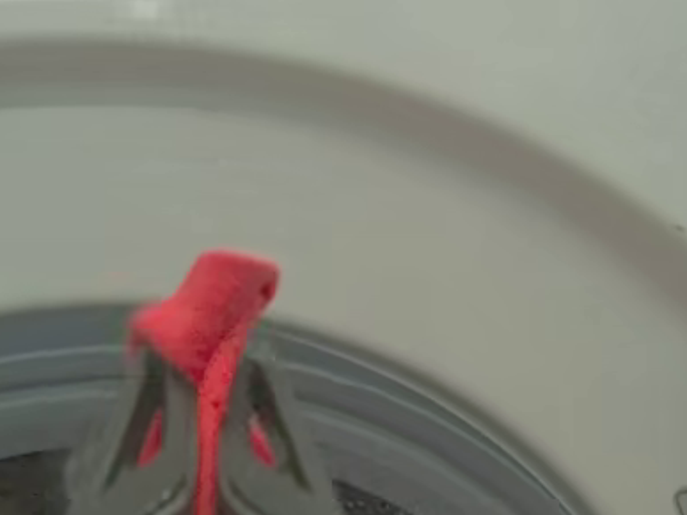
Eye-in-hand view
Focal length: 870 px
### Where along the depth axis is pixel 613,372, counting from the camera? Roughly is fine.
Looks like 227 mm.

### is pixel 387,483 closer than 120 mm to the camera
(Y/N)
N

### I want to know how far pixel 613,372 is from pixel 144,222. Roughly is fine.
It comes to 124 mm.

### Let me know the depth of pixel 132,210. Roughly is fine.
About 189 mm from the camera.

